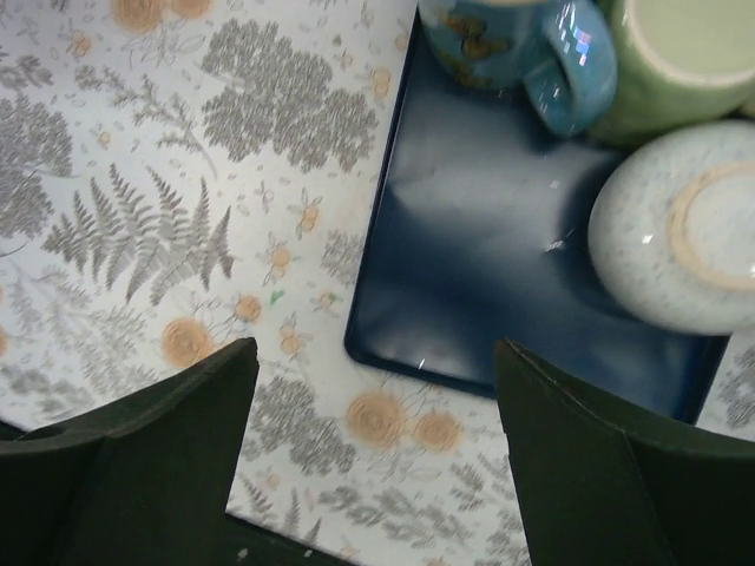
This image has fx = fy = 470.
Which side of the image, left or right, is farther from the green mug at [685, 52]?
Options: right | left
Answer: left
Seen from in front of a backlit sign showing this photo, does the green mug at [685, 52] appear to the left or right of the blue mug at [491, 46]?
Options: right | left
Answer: right
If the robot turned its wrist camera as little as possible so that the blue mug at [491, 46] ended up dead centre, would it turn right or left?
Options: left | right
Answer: right
